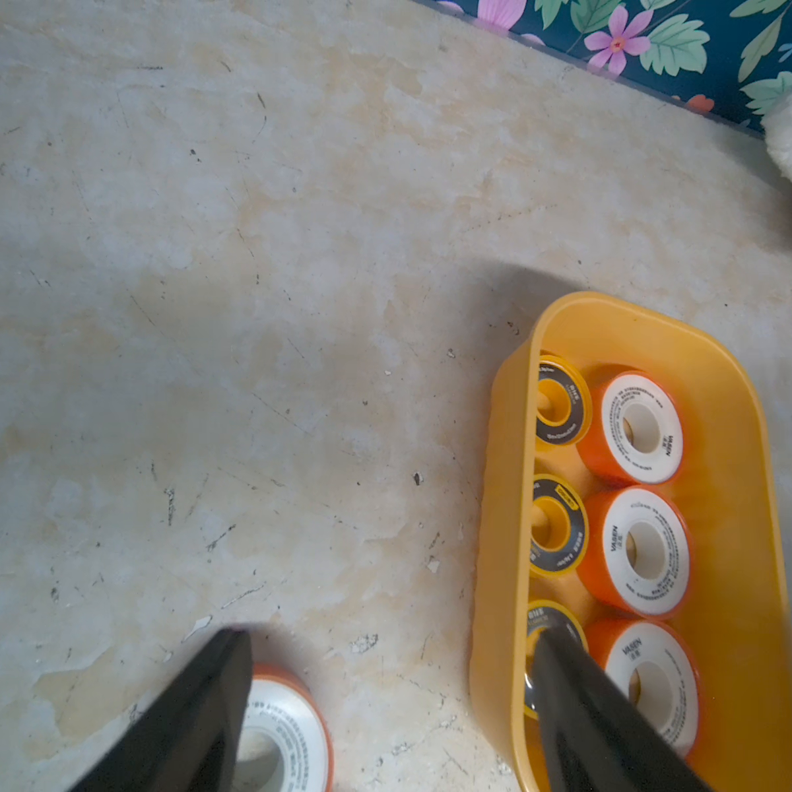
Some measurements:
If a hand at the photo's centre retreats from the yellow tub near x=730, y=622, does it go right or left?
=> left
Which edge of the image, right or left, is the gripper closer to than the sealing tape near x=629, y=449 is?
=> left
